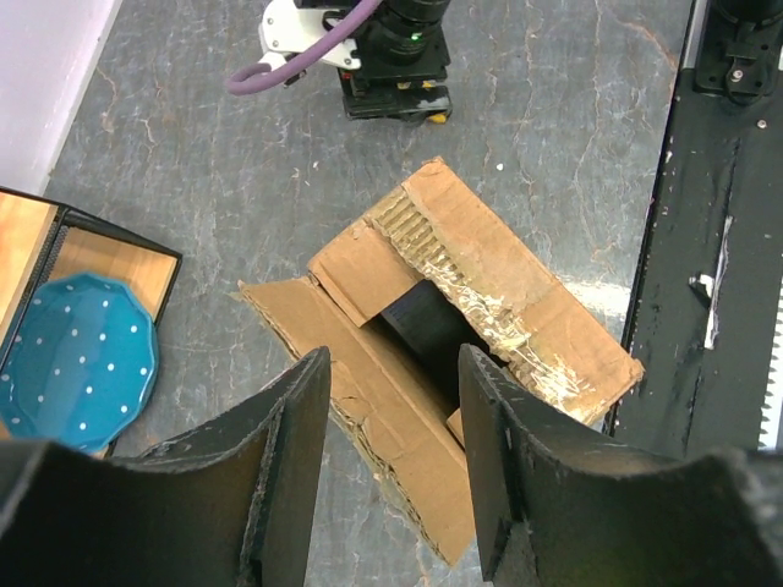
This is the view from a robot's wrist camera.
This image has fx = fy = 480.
Do I correct left or right to get aligned with the box near (431, 231)?

Right.

how far ahead along the gripper direction is the box near (431, 231)
A rough figure will do.

5 inches.

